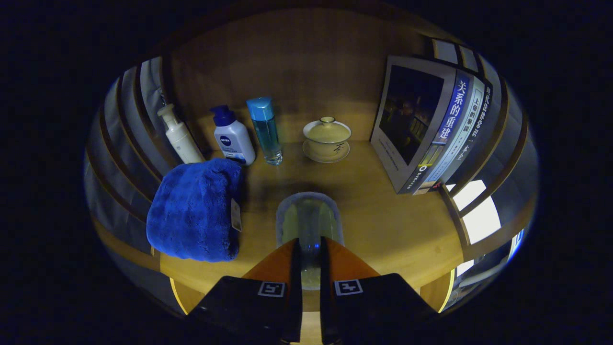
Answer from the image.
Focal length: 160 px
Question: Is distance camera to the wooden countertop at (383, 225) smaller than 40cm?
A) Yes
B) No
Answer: A)

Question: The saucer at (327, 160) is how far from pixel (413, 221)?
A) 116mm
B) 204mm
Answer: B)

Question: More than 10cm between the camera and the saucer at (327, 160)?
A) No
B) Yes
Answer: B)

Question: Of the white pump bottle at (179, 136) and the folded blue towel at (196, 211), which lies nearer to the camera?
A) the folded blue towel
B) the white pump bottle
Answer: A)

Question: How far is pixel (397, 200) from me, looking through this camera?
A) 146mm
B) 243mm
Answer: B)

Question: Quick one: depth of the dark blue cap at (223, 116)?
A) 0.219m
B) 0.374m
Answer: A)

